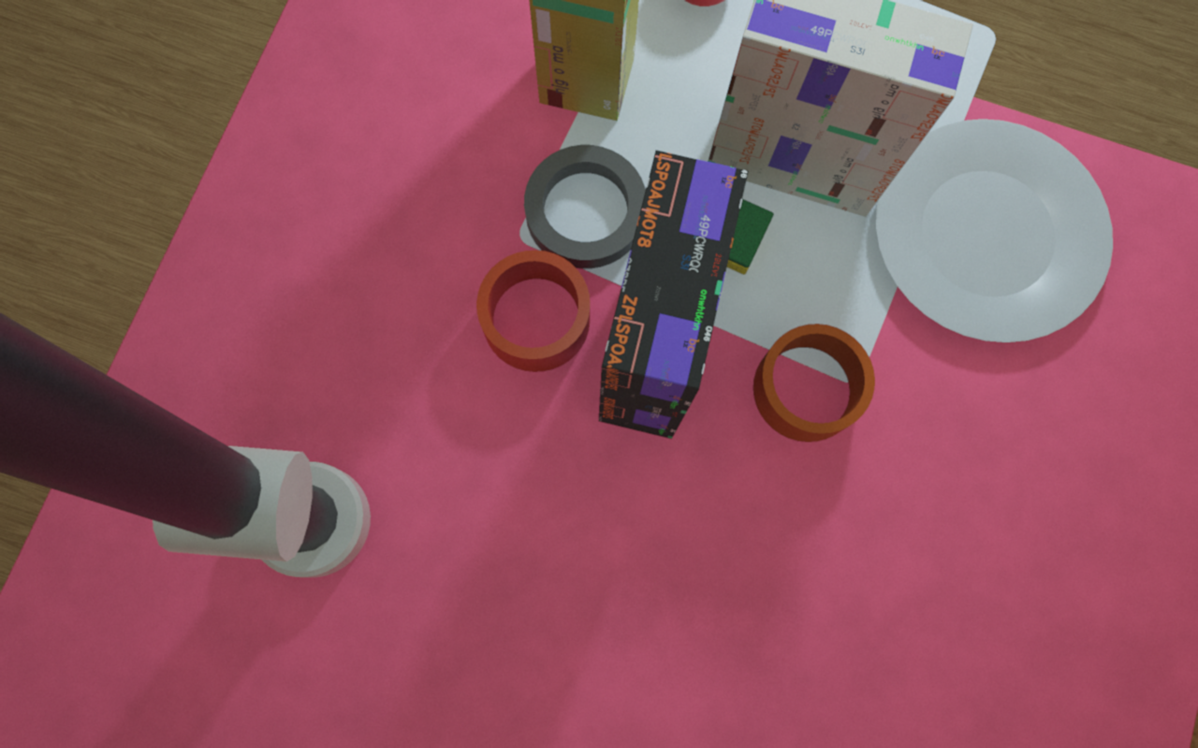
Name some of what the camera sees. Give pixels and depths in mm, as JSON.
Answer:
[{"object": "plate", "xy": [995, 231], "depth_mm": 865}]

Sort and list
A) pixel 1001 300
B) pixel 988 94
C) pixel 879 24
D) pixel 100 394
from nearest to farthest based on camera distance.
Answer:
pixel 100 394 → pixel 879 24 → pixel 1001 300 → pixel 988 94

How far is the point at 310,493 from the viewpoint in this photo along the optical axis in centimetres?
65.5

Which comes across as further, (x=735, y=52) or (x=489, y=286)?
(x=735, y=52)

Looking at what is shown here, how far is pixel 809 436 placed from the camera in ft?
2.61

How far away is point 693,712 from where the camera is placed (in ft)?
2.54

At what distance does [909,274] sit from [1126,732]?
416mm

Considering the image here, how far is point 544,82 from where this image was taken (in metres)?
0.85

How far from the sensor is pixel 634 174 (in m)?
0.85

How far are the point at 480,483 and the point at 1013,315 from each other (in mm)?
489

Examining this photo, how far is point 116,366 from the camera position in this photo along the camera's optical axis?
2.735ft

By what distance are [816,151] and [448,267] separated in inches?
13.15

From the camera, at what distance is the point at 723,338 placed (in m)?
0.84

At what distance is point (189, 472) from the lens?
1.596 feet

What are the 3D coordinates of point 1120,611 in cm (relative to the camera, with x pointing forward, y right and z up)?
(79.7, 43.6, -19.8)

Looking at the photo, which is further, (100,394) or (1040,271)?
(1040,271)

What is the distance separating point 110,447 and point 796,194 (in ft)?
2.08

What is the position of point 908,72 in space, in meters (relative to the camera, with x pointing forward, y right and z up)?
(0.663, 0.215, 0.210)
